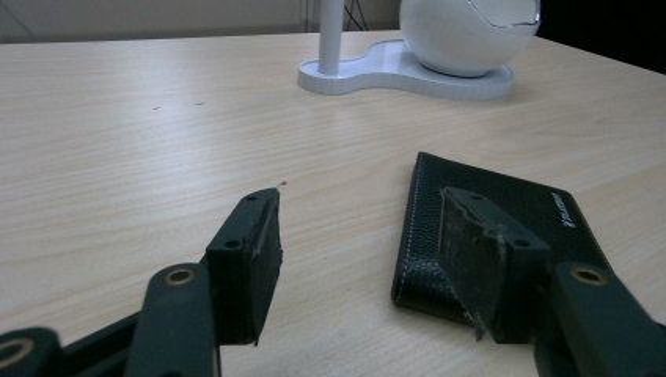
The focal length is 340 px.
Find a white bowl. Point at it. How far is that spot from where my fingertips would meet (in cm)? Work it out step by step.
Where the fingertips would meet: at (362, 211), depth ~ 11.4 cm
White bowl: at (465, 35), depth ~ 30.3 cm
Forward = object depth - fingertip depth = 30.3 - 11.4 = 18.9 cm
Right of the fingertips ~ 10.9 cm
Down from the fingertips ~ -14.5 cm
Total distance = sqrt(forward**2 + right**2 + down**2) = sqrt(18.9**2 + 10.9**2 + (-14.5)**2) = 26.2 cm
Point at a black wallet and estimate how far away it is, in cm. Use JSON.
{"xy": [542, 206], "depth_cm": 18.5}
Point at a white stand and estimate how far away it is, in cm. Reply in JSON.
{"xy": [387, 68], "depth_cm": 34.9}
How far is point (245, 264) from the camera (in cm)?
6.9
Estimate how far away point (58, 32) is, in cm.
124.1
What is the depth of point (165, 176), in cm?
19.9
